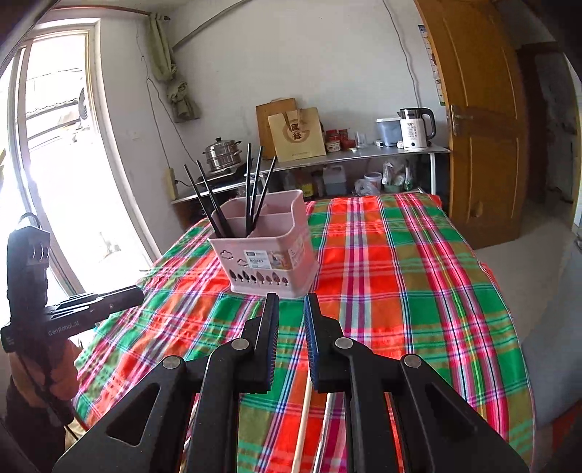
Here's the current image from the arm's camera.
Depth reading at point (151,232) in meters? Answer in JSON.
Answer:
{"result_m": 1.32}
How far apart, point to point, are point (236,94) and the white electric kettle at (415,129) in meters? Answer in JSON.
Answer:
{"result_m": 1.31}
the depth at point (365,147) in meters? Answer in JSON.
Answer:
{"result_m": 1.31}
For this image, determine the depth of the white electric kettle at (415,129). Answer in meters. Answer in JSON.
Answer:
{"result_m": 0.92}
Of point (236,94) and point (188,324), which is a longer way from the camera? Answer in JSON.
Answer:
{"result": "point (236,94)"}
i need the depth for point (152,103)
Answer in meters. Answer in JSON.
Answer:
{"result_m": 1.18}
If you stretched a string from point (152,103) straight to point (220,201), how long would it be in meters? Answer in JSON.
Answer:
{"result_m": 0.97}
